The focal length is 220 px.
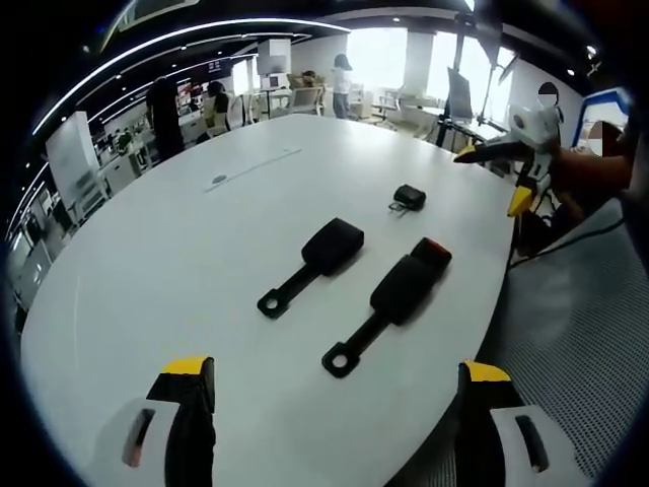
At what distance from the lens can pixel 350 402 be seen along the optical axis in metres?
0.16

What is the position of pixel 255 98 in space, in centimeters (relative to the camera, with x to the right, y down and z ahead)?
(-128.8, -257.0, 255.3)

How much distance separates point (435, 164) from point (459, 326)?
0.47m

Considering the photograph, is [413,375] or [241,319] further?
[241,319]

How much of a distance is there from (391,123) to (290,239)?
4.03 meters

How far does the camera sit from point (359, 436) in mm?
142

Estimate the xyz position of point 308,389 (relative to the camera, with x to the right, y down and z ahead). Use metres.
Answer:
(-0.024, 0.118, 0.170)

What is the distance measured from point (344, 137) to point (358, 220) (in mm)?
437

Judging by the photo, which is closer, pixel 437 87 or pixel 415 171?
pixel 415 171

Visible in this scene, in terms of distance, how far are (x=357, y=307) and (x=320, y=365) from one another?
0.07m

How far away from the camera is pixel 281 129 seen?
0.70 m

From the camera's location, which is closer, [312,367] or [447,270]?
[312,367]

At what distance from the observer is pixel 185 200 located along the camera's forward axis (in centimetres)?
37.1

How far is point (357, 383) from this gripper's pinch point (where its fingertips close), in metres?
0.09

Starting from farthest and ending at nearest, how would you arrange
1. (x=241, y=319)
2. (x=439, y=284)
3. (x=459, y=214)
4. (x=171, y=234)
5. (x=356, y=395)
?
(x=459, y=214)
(x=171, y=234)
(x=439, y=284)
(x=241, y=319)
(x=356, y=395)

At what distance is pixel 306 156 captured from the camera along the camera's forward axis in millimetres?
496

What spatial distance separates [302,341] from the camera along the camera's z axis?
0.20m

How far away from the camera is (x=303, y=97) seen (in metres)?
2.56

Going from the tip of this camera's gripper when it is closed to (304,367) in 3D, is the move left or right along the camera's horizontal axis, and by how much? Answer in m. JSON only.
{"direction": "left", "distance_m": 0.033}

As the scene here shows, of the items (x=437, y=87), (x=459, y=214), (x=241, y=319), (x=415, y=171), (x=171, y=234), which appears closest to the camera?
(x=241, y=319)

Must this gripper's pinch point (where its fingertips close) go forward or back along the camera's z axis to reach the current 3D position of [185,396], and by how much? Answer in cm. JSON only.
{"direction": "back", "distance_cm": 5.9}

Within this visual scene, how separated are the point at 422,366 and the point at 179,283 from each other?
1.015ft

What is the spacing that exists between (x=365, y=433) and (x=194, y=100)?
391.1 cm

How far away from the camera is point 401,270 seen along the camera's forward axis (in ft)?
0.75

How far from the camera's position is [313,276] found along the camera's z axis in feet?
0.84

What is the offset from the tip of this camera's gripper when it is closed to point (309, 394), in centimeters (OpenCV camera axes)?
(-2.7, 6.3, 5.2)

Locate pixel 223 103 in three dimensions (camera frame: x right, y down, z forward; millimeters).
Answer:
(-1391, -1934, 1881)
